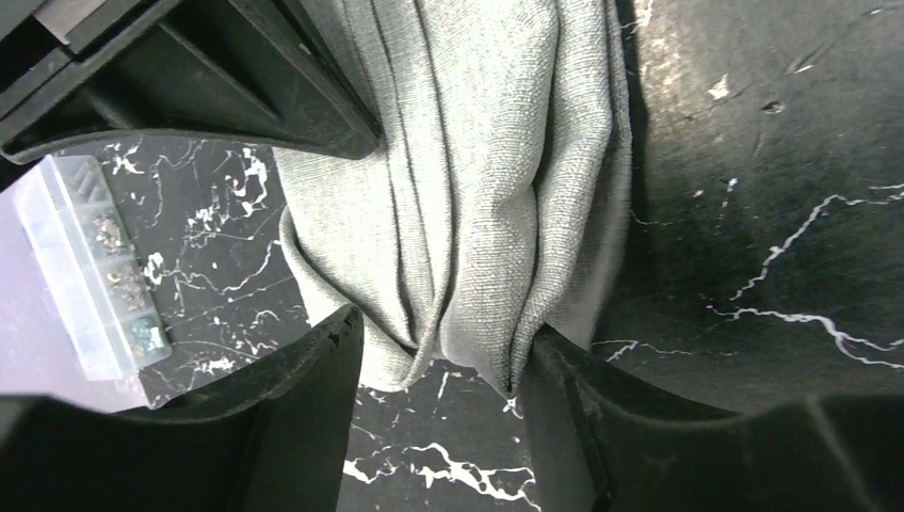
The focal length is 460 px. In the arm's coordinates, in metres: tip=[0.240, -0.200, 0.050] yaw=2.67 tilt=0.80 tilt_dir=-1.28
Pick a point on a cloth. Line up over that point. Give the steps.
Cloth: at (456, 232)
Spot straight below the gripper: (461, 300)
Gap right in the picture ≈ -0.014 m
Gap up in the picture ≈ 0.018 m
Picture right, in the arm's axes = (cos(yaw), sin(yaw)) = (cos(2.67), sin(2.67)) = (-0.891, 0.454)
Picture up, in the arm's axes = (-sin(yaw), cos(yaw)) = (-0.454, -0.891)
Move = gap right · picture right + gap up · picture up = -0.014 · (-0.891, 0.454) + 0.018 · (-0.454, -0.891) = (0.004, -0.022) m
Target = tip + move = (0.240, -0.200) + (0.004, -0.022) = (0.244, -0.222) m
Length of the move = √(0.004² + (-0.022)²) = 0.022 m
Lined up before moving (within 0.02 m)? 0.022 ≥ 0.02, so no
